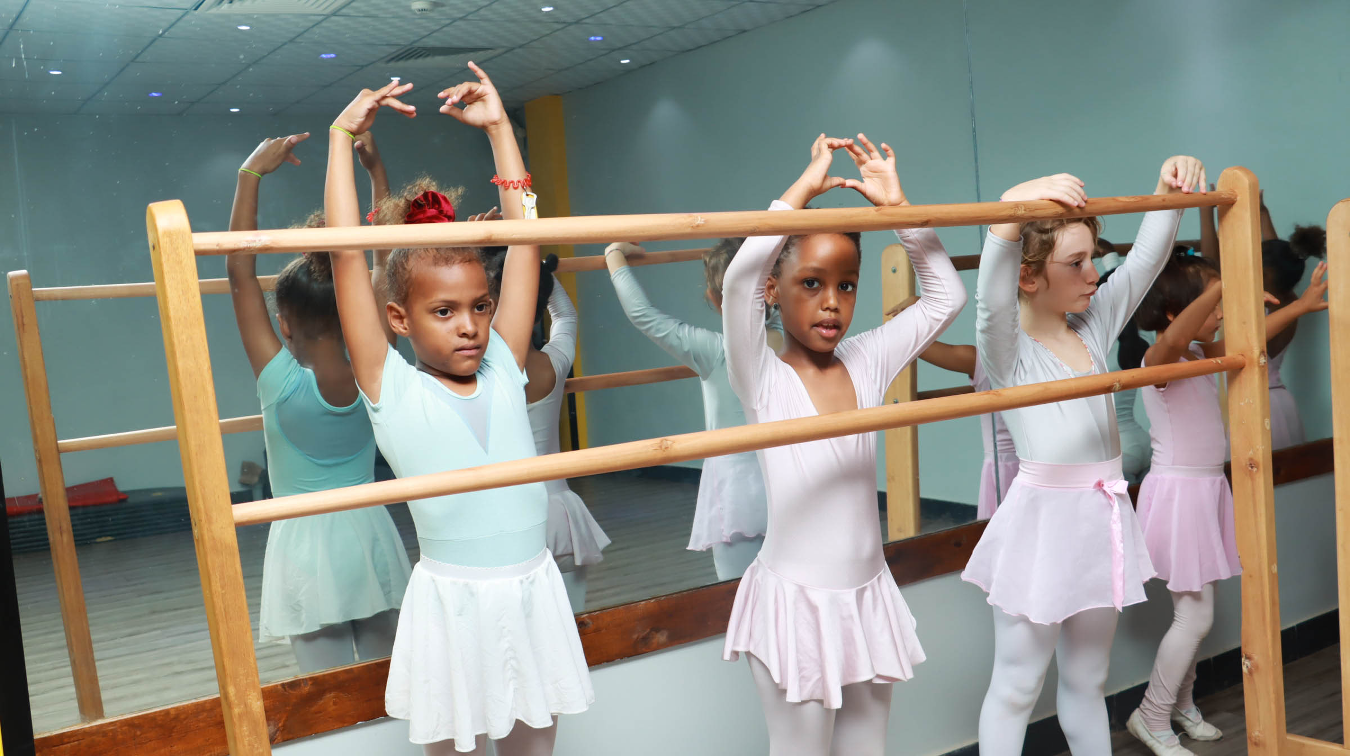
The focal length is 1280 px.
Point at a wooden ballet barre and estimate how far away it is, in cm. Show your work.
Position in the image: (670, 223)
Endpoints: (192, 239), (1229, 199)
Apparent size = √((1229 - 192)² + (239 - 199)²) = 1038 px
True size ≈ 153.8 cm
Distance from the camera = focal length × true size / apparent size = 1280 × 153.8 / 1038 = 189.7 cm
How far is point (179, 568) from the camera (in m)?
2.40
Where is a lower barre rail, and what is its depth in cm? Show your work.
Position in the image: (720, 444)
Endpoints: (234, 509), (1246, 363)
Apparent size = √((1246 - 234)² + (509 - 363)²) = 1022 px
True size ≈ 159.9 cm
Distance from the camera = focal length × true size / apparent size = 1280 × 159.9 / 1022 = 200.3 cm
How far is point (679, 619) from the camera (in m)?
2.69
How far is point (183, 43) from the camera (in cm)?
240.3
